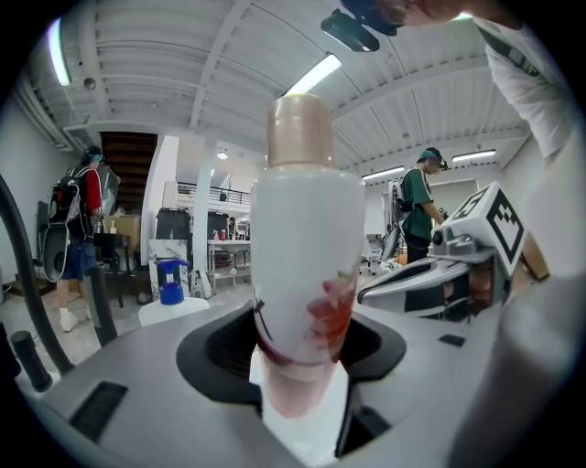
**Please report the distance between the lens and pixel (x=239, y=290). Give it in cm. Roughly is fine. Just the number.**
219

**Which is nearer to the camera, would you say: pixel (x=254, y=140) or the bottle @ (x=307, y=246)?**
bottle @ (x=307, y=246)

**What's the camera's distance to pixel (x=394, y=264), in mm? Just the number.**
2429

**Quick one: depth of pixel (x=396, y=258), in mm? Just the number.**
2573

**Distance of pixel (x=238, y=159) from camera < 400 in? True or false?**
true

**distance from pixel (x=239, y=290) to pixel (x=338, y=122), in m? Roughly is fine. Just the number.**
3.33

